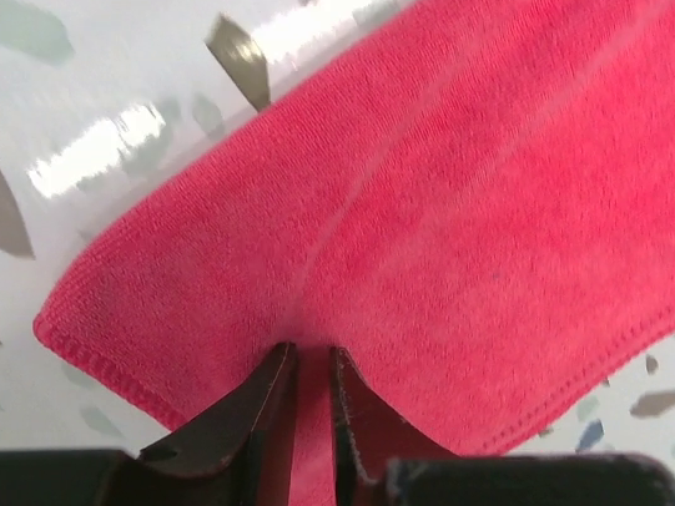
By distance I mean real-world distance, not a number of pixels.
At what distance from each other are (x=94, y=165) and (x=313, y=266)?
64 millimetres

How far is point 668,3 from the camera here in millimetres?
140

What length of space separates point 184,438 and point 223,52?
9.5cm

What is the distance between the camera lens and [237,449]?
0.236 ft

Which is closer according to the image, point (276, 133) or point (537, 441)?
point (276, 133)

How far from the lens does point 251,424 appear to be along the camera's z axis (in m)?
0.09

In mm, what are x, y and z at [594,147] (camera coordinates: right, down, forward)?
(79, -32, 150)

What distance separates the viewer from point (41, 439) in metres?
0.14

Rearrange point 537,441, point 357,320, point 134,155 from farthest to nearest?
point 537,441
point 357,320
point 134,155

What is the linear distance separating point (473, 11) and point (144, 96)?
0.293ft

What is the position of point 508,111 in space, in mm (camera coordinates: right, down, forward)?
(49, -40, 140)

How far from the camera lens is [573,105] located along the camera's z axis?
144mm

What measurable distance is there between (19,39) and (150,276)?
64mm

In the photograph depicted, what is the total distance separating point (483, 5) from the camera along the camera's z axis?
131 millimetres

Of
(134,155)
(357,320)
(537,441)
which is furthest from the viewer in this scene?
(537,441)

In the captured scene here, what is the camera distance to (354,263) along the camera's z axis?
0.14m

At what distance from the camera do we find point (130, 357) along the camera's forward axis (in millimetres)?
140

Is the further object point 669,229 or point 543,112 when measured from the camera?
point 669,229

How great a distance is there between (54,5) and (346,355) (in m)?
0.11

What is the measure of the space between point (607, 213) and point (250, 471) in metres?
0.14

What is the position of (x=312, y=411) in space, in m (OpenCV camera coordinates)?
(-0.008, 0.052, 0.157)

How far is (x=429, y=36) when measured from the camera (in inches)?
5.18
